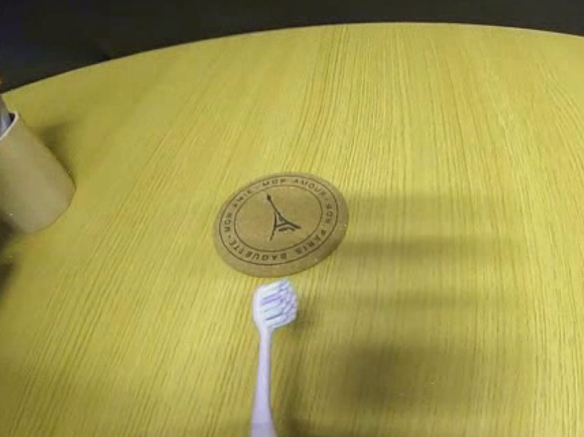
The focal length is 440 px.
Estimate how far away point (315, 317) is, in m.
0.257
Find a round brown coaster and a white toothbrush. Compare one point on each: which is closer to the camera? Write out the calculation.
Round brown coaster: at (286, 214), depth ~ 30.8 cm
White toothbrush: at (274, 298), depth ~ 20.4 cm
Depths: 20.4 < 30.8
Answer: white toothbrush
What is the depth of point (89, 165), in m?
0.417
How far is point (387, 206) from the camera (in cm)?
28.9
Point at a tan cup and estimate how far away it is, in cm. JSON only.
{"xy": [14, 173], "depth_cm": 31.8}
